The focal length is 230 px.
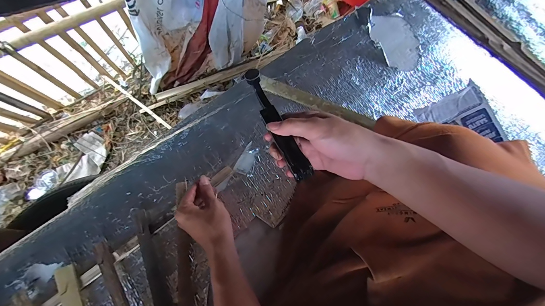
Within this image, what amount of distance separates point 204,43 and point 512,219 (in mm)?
1063

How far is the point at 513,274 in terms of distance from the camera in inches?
9.52

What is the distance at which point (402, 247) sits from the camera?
28.1 centimetres

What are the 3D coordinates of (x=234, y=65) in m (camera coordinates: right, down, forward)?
(-0.190, -0.433, 1.149)

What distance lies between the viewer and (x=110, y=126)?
44.96 inches

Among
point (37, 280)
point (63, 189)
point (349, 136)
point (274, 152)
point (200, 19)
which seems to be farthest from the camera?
point (200, 19)

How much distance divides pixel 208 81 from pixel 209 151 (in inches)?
31.65

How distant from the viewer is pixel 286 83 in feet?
1.66

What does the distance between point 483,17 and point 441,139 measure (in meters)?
0.57

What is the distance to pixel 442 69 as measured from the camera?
0.52m

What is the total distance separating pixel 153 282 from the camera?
388 millimetres

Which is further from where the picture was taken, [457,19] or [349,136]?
[457,19]

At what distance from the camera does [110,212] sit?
0.42m

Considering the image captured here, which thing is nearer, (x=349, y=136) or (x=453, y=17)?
(x=349, y=136)

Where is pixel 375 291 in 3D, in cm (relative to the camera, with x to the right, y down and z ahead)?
(12.8, 17.3, 29.0)

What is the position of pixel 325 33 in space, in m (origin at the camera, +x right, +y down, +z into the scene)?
(0.124, -0.282, 0.549)

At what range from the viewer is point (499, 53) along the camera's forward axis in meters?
0.57

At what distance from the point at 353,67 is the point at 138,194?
517mm

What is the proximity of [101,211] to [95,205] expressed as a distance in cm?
1.7

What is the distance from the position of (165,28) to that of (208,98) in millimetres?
331

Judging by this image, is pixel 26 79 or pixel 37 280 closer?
pixel 37 280

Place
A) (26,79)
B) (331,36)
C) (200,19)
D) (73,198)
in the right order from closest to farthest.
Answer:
(73,198) → (331,36) → (200,19) → (26,79)

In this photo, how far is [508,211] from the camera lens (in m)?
0.22
